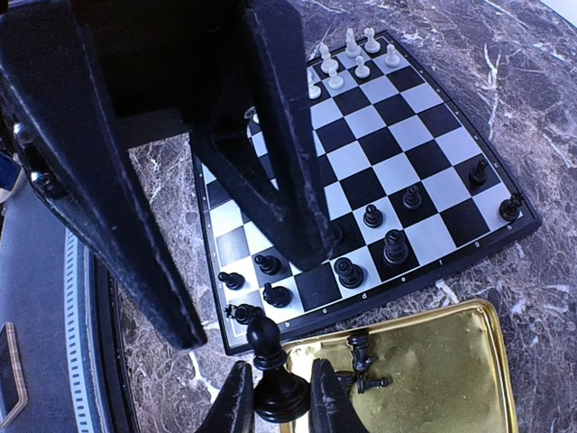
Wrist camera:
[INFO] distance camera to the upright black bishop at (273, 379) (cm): 8.0
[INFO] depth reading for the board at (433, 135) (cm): 24.5
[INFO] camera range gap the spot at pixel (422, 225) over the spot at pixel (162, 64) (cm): 13.8
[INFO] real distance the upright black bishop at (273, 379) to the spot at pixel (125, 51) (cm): 10.1
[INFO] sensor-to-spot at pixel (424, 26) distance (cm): 31.8
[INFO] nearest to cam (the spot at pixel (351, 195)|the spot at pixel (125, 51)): spot at pixel (125, 51)
